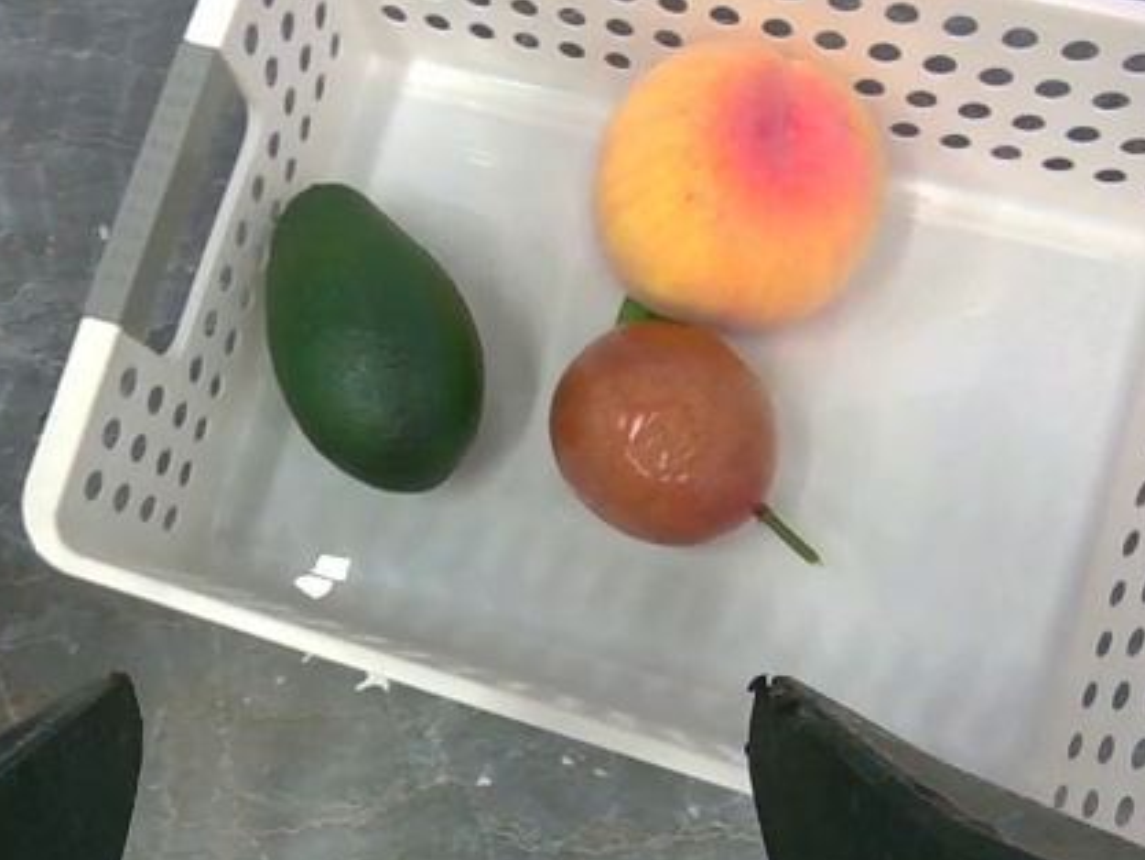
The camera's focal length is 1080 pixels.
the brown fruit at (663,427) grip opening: 6 cm.
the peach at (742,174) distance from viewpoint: 27 cm.
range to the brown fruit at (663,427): 28 cm.
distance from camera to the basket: 32 cm.
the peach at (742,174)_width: 8 cm.
